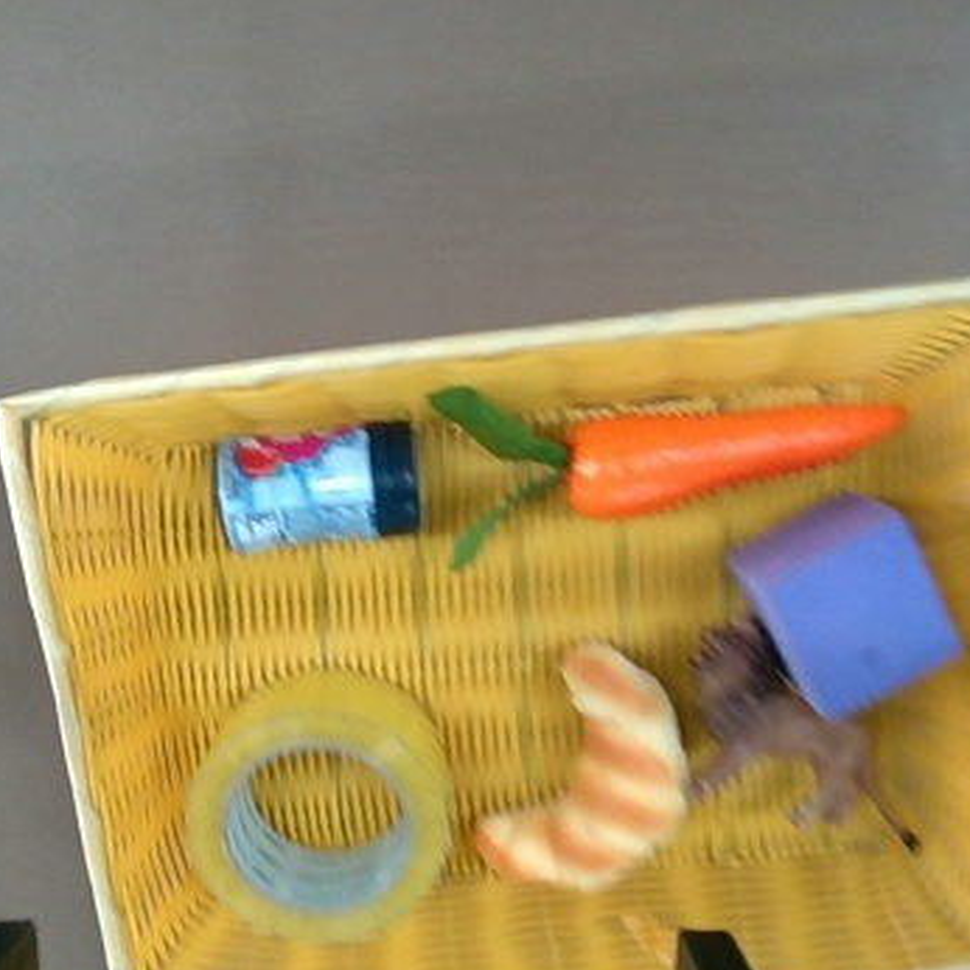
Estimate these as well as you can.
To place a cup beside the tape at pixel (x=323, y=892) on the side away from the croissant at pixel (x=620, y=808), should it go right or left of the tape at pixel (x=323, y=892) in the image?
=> left
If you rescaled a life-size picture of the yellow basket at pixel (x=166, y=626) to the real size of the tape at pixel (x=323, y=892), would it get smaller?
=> yes
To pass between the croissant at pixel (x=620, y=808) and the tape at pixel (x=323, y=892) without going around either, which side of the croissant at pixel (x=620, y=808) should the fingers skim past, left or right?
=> left
